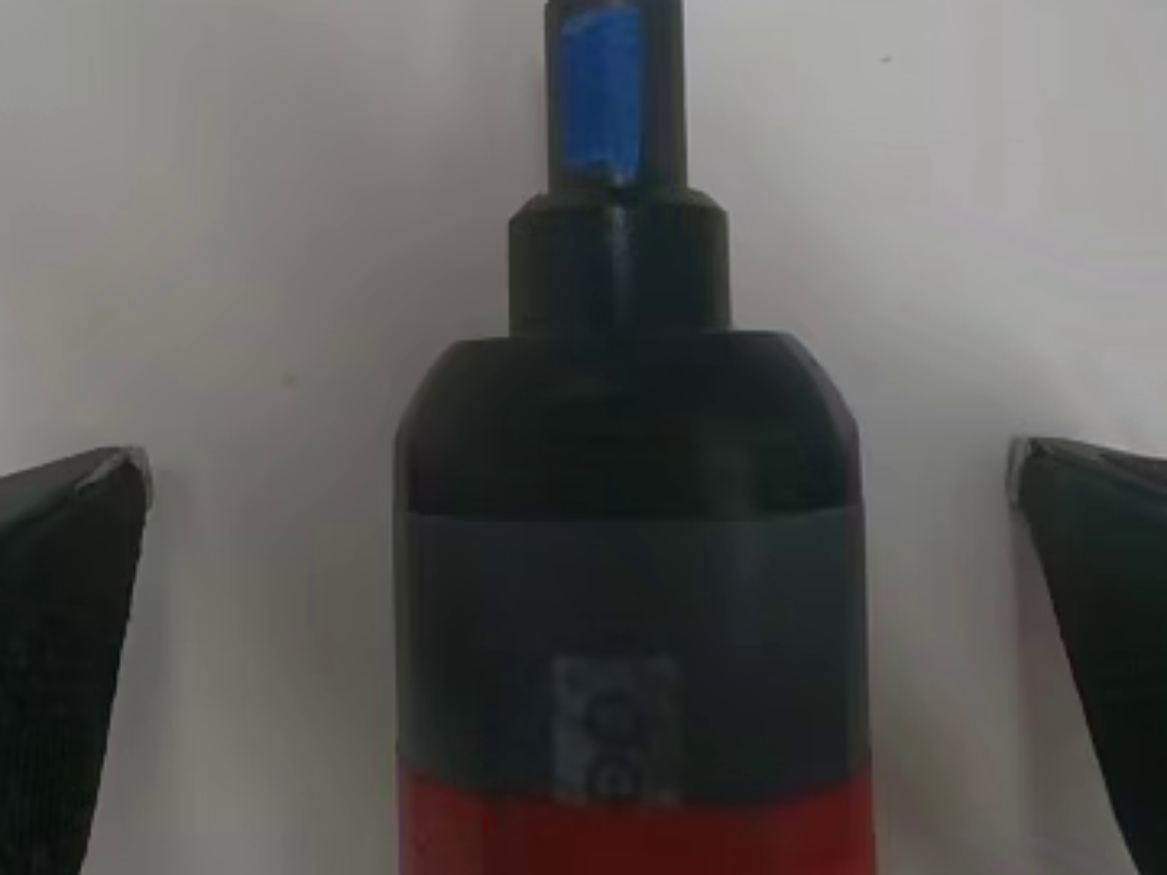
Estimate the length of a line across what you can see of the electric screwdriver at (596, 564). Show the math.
Physical size ≈ 3.2 cm
Edge pixels: (393, 568), (863, 560)
Size in pixels = √((863 − 393)² + (568 − 560)²) = 470 px
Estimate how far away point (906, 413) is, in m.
0.104
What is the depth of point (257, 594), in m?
0.110
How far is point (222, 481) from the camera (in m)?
0.111
